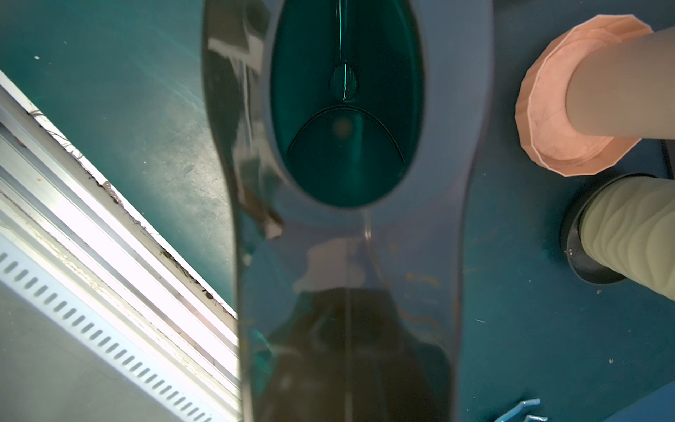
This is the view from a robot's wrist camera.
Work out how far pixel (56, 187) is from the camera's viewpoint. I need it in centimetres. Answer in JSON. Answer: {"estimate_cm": 22}
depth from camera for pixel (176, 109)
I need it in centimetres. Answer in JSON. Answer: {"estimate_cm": 21}
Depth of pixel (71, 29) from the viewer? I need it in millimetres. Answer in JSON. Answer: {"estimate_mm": 192}
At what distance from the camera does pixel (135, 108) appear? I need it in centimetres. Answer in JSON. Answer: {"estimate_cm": 21}
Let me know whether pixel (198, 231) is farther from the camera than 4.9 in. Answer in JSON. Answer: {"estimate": true}
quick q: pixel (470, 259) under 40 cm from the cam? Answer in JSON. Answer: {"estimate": true}
